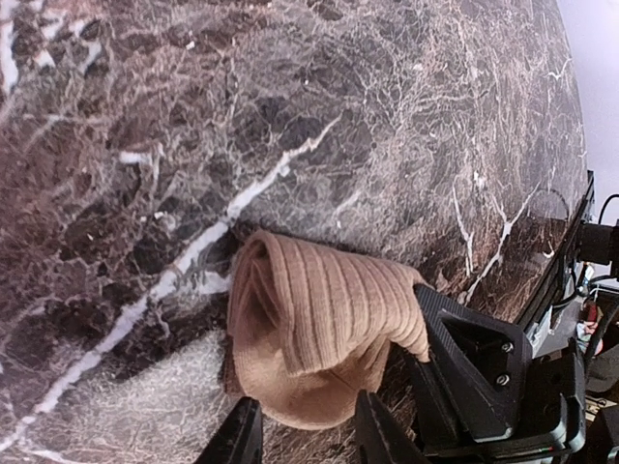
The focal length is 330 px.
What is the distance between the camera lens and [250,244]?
120 millimetres

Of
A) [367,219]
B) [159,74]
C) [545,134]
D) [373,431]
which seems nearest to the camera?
[373,431]

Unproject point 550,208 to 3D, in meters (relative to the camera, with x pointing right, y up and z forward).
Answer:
(0.297, 0.030, 0.318)

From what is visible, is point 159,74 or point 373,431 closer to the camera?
point 373,431

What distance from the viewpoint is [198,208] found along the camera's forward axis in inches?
4.54

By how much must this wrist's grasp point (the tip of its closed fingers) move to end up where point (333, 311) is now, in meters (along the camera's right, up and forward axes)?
(0.008, 0.027, 0.018)

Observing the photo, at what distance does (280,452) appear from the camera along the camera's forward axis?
15.1 centimetres

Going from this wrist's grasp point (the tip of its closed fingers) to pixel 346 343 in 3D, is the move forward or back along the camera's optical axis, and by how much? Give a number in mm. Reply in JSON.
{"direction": "forward", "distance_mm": 19}

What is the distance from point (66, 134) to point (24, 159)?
0.017m

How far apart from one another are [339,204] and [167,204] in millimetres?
75

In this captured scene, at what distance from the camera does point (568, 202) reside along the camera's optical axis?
1.212 ft

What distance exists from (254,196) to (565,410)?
16.6 cm

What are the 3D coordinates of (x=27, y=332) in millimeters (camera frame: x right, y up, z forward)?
(-96, -35, 85)

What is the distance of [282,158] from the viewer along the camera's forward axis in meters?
0.130

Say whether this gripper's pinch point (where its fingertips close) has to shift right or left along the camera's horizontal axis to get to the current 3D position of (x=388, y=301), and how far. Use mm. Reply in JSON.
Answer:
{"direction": "right", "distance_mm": 31}

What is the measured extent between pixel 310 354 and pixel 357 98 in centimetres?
11.3

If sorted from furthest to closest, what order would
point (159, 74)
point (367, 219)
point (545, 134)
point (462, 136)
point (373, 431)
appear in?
point (545, 134)
point (462, 136)
point (367, 219)
point (159, 74)
point (373, 431)

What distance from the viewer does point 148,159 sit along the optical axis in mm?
103

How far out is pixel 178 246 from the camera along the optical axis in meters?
0.113

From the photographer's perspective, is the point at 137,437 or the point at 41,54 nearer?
the point at 41,54

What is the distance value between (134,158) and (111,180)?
0.011m

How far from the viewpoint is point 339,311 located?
111 mm

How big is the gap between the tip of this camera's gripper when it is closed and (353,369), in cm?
4.7

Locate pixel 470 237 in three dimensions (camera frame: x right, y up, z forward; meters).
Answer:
(0.119, -0.003, 0.214)

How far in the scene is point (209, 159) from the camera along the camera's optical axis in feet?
0.376

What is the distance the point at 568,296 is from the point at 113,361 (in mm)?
593

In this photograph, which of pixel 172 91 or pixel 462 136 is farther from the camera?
pixel 462 136
